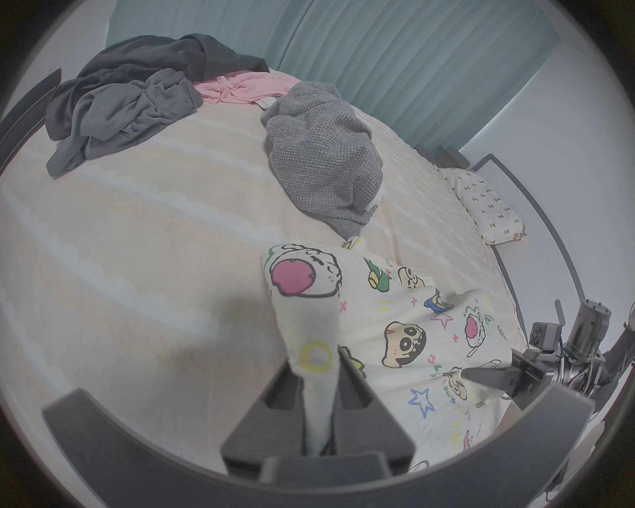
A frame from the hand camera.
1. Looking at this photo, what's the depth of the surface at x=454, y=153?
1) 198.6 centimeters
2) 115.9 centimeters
2) 115.9 centimeters
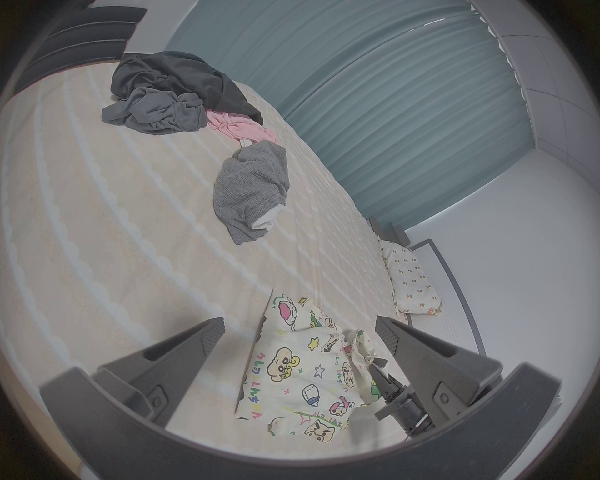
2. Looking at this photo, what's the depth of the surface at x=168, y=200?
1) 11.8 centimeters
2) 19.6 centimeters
2) 19.6 centimeters
